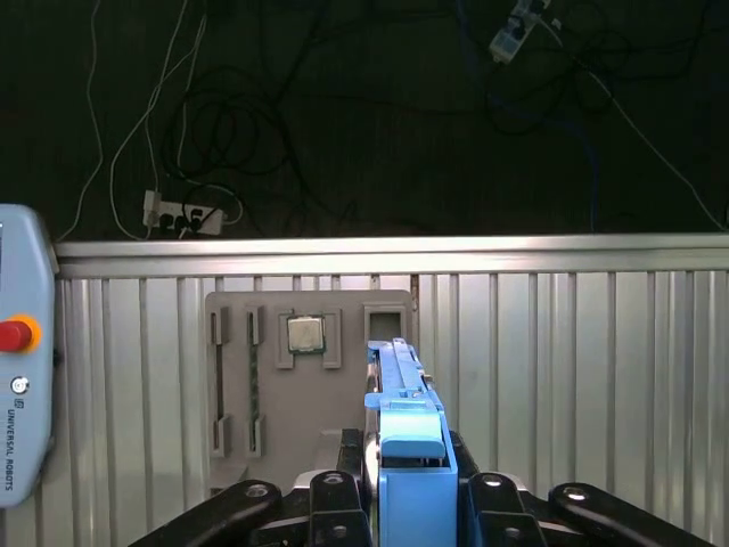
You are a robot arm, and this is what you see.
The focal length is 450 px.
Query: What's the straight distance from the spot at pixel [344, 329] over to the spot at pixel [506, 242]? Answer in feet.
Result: 0.6 feet
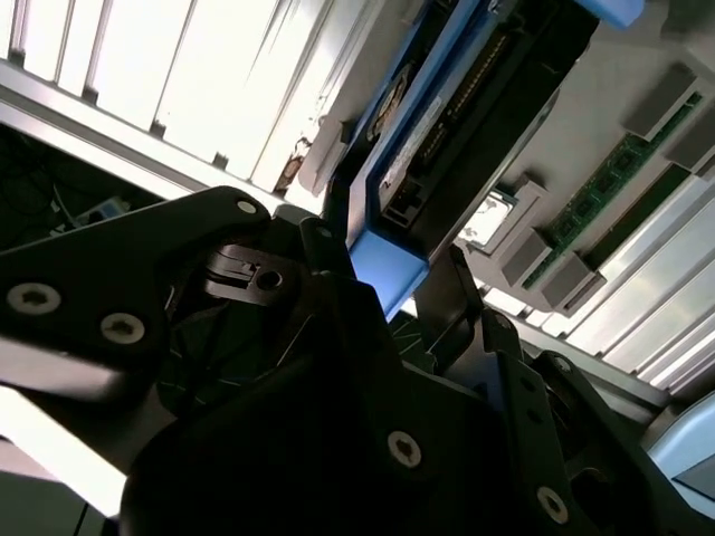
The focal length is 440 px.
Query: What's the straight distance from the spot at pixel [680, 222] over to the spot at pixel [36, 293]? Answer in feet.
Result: 1.1 feet
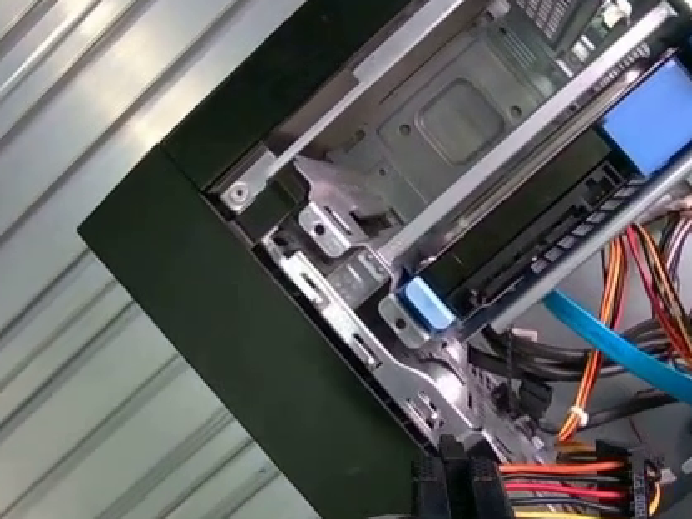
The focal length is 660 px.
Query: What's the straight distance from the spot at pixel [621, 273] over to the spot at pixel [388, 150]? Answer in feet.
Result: 0.4 feet
